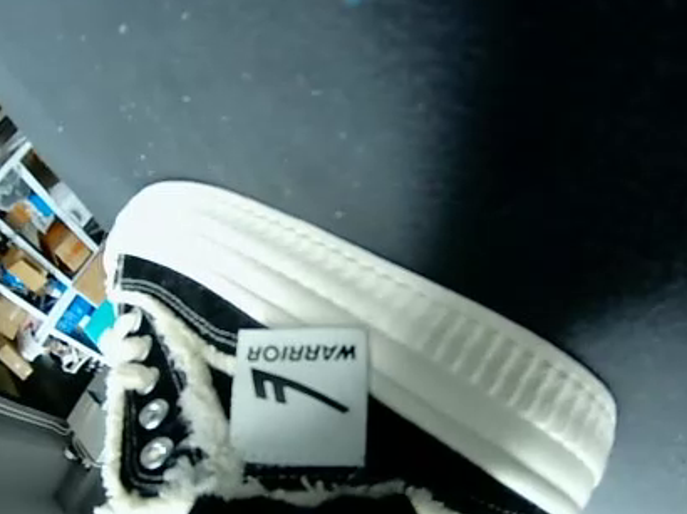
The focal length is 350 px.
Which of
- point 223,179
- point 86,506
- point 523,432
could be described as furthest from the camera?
point 86,506

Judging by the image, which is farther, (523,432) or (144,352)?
(144,352)

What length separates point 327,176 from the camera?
3.33 inches

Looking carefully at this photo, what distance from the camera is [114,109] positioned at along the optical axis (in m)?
0.112

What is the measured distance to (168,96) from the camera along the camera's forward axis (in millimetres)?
89

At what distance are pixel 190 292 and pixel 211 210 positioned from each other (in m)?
0.031

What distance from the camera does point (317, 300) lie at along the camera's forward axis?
9.5 centimetres

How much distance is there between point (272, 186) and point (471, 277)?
0.061 meters

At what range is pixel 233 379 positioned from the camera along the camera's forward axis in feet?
0.296

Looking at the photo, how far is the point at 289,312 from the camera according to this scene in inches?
3.77

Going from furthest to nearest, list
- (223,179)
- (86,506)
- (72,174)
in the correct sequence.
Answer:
(86,506), (72,174), (223,179)

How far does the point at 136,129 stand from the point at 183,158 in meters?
0.027

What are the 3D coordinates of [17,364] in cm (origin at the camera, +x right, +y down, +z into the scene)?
(-275.8, 76.1, 192.3)

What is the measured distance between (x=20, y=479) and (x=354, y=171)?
15.463ft

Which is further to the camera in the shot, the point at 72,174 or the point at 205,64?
the point at 72,174

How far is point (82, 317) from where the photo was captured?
245.2 cm

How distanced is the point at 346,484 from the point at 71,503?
4.845 metres

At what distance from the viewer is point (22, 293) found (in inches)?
71.55

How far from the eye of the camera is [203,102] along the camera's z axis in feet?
0.278

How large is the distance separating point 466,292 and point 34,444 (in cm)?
471.2

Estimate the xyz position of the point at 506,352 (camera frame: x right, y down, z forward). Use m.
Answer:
(0.037, 0.020, 0.071)

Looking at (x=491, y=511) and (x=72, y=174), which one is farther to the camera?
(x=72, y=174)

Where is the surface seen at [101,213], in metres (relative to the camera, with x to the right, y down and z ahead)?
(-0.277, -0.065, 0.340)
